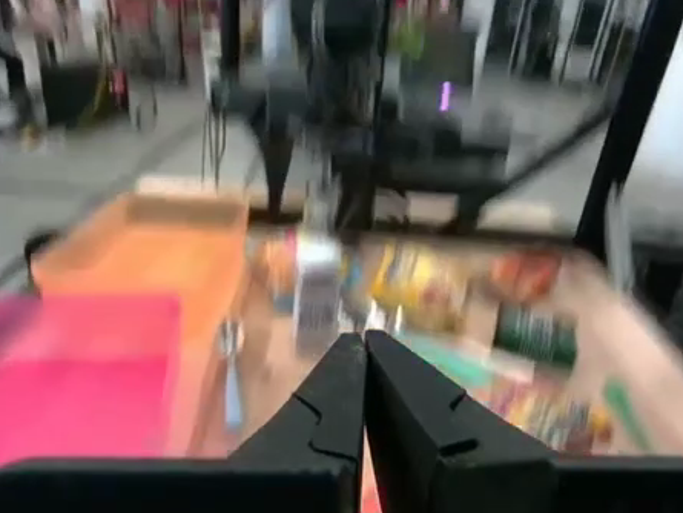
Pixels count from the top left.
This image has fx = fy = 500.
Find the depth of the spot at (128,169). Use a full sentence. From the viewpoint of this photo, the spot at (128,169) is 148.7 inches away.
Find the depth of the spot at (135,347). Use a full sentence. From the viewpoint of this photo, the spot at (135,347) is 19.1 inches away.
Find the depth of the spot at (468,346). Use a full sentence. From the viewpoint of this photo, the spot at (468,346) is 21.3 inches away.
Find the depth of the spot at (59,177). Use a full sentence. From the viewpoint of this photo, the spot at (59,177) is 138.0 inches away.
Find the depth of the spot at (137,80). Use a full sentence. From the viewpoint of this photo, the spot at (137,80) is 199.8 inches away.
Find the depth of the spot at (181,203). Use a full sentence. From the viewpoint of this photo, the spot at (181,203) is 28.9 inches away.
